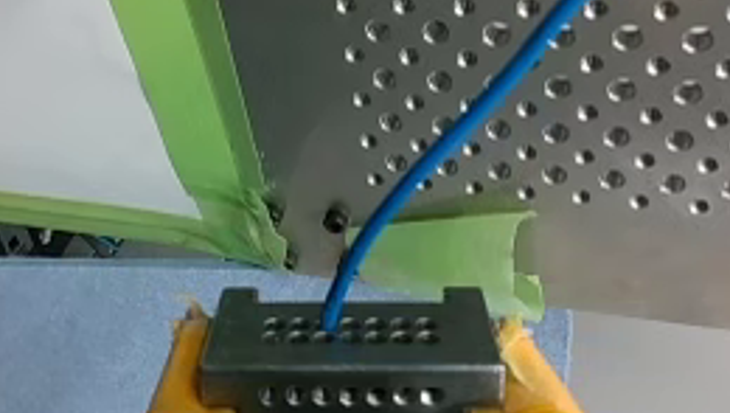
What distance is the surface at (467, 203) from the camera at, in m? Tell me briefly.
The estimated depth of the surface at (467, 203) from the camera is 0.342 m.
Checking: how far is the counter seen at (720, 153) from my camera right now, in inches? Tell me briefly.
Looking through the camera, the counter seen at (720, 153) is about 11.5 in away.
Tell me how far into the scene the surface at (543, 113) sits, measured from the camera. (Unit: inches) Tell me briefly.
The range from the camera to the surface at (543, 113) is 11.8 in.
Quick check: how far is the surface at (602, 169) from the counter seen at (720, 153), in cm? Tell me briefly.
The straight-line distance between the surface at (602, 169) and the counter seen at (720, 153) is 3.9 cm.
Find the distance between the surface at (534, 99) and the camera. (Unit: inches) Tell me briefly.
The z-distance from the camera to the surface at (534, 99) is 11.7 in.
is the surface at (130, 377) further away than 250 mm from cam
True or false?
True.
